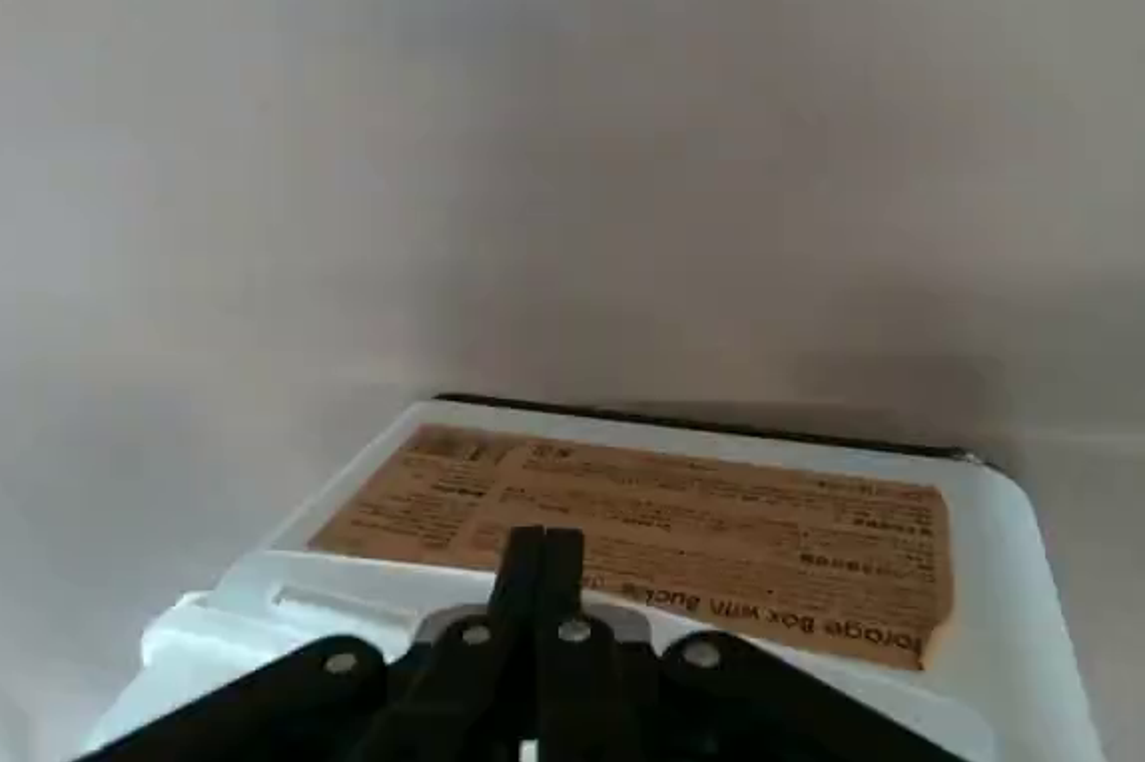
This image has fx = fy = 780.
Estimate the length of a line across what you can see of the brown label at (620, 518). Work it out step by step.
Physical size ≈ 15.4 cm
Opposite edges: (379, 470), (950, 584)
Size in pixels = √((950 − 379)² + (584 − 470)²) = 582 px
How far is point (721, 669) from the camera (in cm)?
9.7
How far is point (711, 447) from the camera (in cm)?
22.8
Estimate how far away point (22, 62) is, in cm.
27.2
